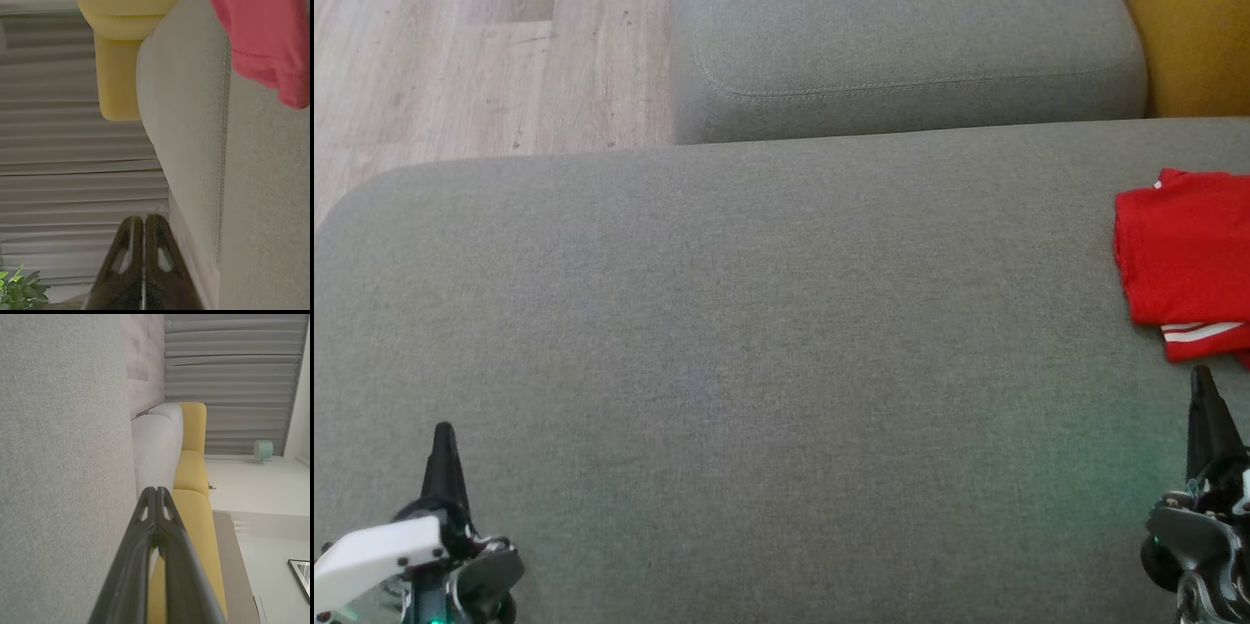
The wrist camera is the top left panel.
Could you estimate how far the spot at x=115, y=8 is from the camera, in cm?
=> Approx. 136 centimeters.
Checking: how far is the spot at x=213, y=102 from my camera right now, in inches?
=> Approx. 23 inches.
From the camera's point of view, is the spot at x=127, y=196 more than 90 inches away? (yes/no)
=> Yes.
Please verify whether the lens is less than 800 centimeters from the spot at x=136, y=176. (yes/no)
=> Yes.
